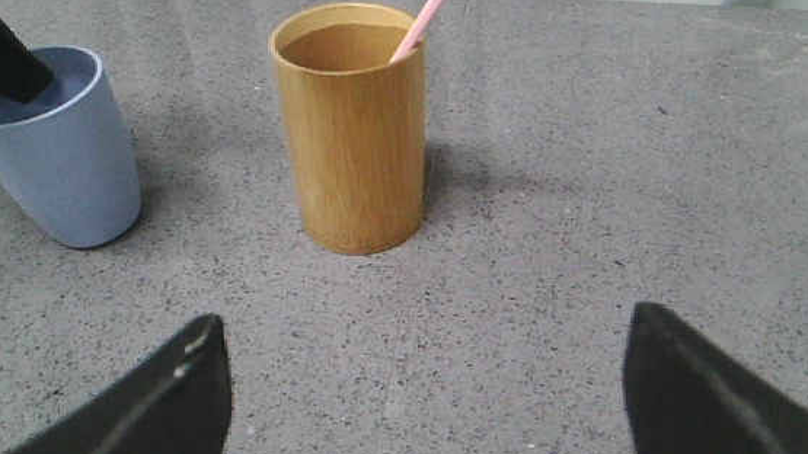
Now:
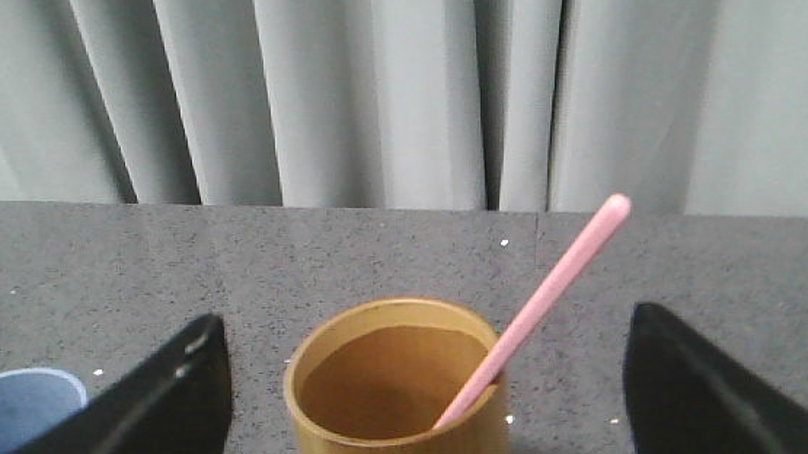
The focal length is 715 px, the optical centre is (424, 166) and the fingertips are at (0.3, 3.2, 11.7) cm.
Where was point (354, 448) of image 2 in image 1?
[319, 76]
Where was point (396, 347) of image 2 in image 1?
[348, 39]
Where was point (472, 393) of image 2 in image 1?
[401, 53]
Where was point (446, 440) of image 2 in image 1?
[381, 75]
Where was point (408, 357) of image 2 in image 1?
[356, 48]
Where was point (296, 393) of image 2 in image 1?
[278, 50]
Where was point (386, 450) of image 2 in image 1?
[341, 77]
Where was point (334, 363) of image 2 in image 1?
[303, 43]
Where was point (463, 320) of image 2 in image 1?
[399, 18]
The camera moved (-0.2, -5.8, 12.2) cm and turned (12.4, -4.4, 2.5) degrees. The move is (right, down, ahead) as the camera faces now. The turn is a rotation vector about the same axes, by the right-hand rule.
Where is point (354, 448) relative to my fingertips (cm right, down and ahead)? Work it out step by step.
Match in image 1: (319, 76)
Lens distortion: small
Without the rotation = (319, 76) rotated by (-12.4, 4.4, -2.5) degrees = (375, 235)
Shift in y = 235 − 448 = -213 px
Pixels from centre = 235 − 166 = 69 px
Depth = (focal length × move down − pixels from centre × move ahead) ÷ shift = (715 × (-5.8) − 69 × 12.2) ÷ (-213) = (-4147 − 841.8) ÷ (-213) = -4988.8 ÷ (-213) = 23.4 cm
Right of the camera = (x − centre x) × depth ÷ focal length = (354 − 424) × 23.4 ÷ 715 = -2.3 cm
Down from the camera = (y − centre y) × depth ÷ focal length = (448 − 166) × 23.4 ÷ 715 = 9.2 cm
From the fingertips = (right, down, depth) − fingertips = (-2.3, 9.2, 23.4) − (0.3, 3.2, 11.7) = (-2.6, 6.0, 11.7) cm
Would the fingertips close on that exact spot? no
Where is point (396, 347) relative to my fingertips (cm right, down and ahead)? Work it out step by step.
Match in image 1: (348, 39)
Lens distortion: small
Without the rotation = (348, 39) rotated by (-12.4, 4.4, -2.5) degrees = (402, 198)
Shift in y = 198 − 347 = -149 px
Pixels from centre = 198 − 166 = 32 px
Depth = (focal length × move down − pixels from centre × move ahead) ÷ shift = (715 × (-5.8) − 32 × 12.2) ÷ (-149) = (-4147 − 390.4) ÷ (-149) = -4537.4 ÷ (-149) = 30.5 cm
Right of the camera = (x − centre x) × depth ÷ focal length = (396 − 424) × 30.5 ÷ 715 = -1.2 cm
Down from the camera = (y − centre y) × depth ÷ focal length = (347 − 166) × 30.5 ÷ 715 = 7.7 cm
From the fingertips = (right, down, depth) − fingertips = (-1.2, 7.7, 30.5) − (0.3, 3.2, 11.7) = (-1.5, 4.5, 18.8) cm
Would the fingertips close on that exact spot? no
